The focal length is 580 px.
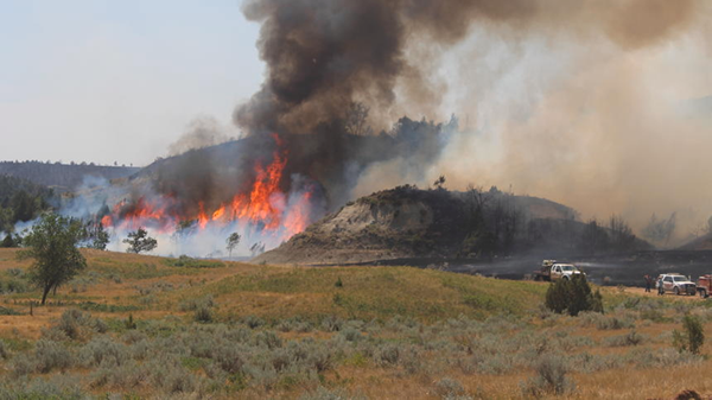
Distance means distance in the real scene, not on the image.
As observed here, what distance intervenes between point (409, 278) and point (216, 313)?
1659 centimetres

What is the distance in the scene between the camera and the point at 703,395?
11.0 m

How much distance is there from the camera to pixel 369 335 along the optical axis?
1219 inches

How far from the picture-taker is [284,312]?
38906mm

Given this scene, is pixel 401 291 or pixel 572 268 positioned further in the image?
pixel 572 268

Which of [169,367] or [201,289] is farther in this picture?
[201,289]

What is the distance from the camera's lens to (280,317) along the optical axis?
3803 cm

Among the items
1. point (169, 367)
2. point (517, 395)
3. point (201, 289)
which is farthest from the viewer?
point (201, 289)

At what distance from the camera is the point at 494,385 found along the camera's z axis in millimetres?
14031

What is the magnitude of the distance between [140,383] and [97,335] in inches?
531

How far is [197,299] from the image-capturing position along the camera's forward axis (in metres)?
43.9

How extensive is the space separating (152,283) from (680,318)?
53.3 metres

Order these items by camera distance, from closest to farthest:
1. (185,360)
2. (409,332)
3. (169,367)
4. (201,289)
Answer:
(169,367), (185,360), (409,332), (201,289)

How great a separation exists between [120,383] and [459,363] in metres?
9.88

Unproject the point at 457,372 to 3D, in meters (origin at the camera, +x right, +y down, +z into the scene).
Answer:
(3.03, 5.14, 17.19)

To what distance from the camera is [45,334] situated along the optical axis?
25.5 meters

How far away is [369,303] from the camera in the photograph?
41.5 meters

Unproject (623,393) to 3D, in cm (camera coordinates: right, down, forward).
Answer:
(542, 392, 1166)

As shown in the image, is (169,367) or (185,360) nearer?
(169,367)

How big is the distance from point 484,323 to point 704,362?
2069 centimetres

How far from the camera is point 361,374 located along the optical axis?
17.6 m

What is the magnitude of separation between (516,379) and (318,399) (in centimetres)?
628

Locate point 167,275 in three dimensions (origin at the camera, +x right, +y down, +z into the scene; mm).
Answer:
(-23960, 9675, 73250)
